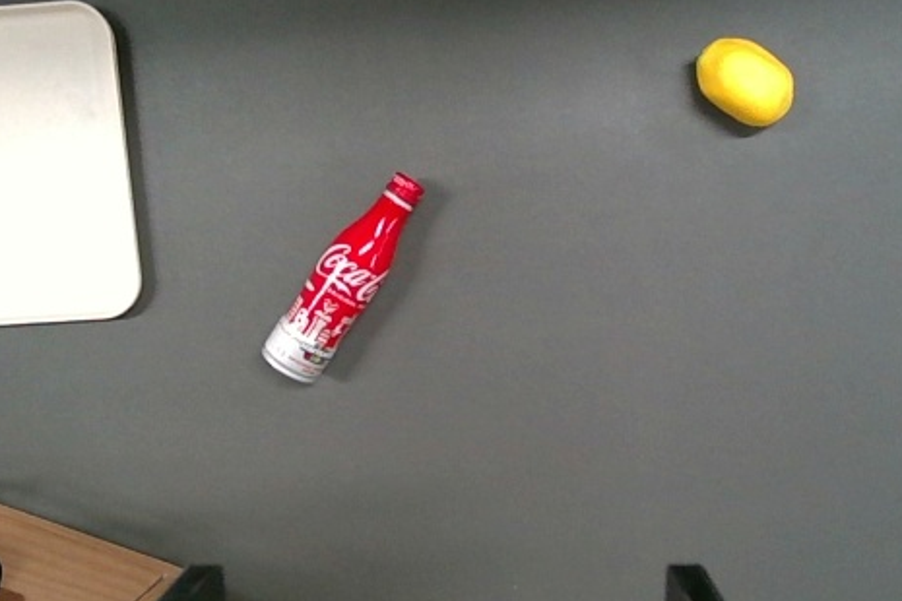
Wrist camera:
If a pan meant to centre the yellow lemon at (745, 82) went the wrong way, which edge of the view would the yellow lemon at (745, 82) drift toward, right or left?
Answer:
Right.
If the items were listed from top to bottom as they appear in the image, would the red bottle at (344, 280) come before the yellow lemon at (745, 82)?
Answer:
No.
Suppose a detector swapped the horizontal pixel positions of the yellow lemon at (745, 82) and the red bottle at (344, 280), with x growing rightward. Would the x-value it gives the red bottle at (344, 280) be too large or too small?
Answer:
Too large.
